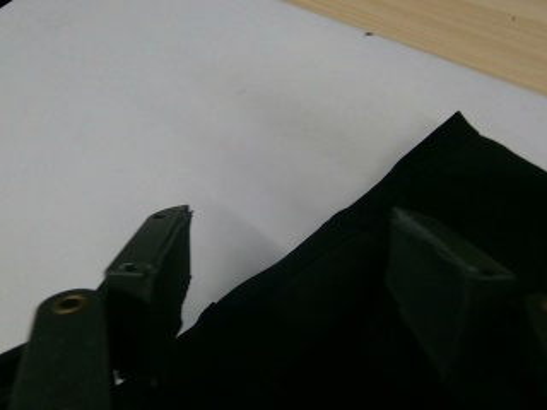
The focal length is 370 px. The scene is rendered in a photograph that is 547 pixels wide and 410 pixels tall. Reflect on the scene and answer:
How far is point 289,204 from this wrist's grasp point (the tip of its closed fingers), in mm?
22

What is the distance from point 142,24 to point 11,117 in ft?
0.270

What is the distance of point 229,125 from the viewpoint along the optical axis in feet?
0.507

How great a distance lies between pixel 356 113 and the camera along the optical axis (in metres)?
0.151

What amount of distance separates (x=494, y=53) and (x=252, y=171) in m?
0.142

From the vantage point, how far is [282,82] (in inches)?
6.46

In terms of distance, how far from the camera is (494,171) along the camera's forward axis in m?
0.101

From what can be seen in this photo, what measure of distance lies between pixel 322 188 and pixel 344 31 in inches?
3.47

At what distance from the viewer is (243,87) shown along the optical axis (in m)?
0.165

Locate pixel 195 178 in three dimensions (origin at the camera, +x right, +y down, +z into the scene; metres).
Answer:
(-0.030, -0.010, 0.143)

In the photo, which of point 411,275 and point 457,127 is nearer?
point 411,275

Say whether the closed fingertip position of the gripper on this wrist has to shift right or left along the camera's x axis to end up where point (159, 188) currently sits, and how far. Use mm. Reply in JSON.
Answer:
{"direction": "left", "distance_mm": 47}

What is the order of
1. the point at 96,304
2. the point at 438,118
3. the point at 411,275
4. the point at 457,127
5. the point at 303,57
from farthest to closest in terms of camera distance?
1. the point at 303,57
2. the point at 438,118
3. the point at 457,127
4. the point at 411,275
5. the point at 96,304

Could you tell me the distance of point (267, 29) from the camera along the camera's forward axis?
7.23 inches

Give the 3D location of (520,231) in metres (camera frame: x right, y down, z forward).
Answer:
(0.062, 0.007, 0.097)

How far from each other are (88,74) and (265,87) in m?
0.092

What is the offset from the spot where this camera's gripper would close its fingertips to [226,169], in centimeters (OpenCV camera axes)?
(-2.1, -2.0, 3.1)

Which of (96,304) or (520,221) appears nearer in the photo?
(96,304)

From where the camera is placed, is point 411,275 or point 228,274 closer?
point 411,275

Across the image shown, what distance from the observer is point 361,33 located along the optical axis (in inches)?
6.89

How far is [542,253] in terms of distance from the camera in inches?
3.74

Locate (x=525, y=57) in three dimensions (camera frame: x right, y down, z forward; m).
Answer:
(0.122, -0.072, 0.186)

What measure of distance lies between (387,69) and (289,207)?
0.079m

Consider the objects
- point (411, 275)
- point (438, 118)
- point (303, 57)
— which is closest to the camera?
point (411, 275)

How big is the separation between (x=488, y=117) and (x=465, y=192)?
0.060 meters

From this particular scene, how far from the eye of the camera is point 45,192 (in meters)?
0.146

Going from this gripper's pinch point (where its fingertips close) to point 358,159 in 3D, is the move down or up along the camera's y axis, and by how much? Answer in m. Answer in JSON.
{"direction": "up", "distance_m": 0.023}
